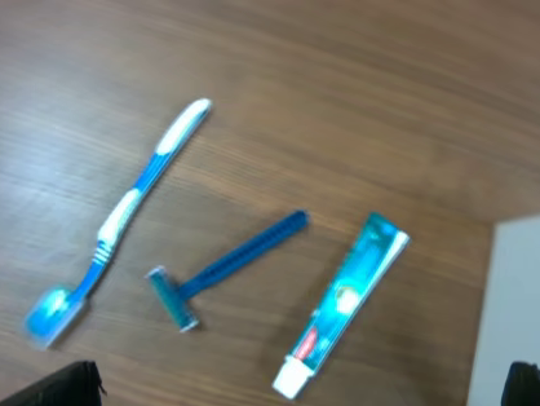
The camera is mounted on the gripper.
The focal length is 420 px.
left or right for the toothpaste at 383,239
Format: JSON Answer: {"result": "right"}
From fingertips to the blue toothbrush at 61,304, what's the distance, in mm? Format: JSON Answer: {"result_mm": 217}
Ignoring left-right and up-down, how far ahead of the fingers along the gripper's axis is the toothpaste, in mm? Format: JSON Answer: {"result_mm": 205}
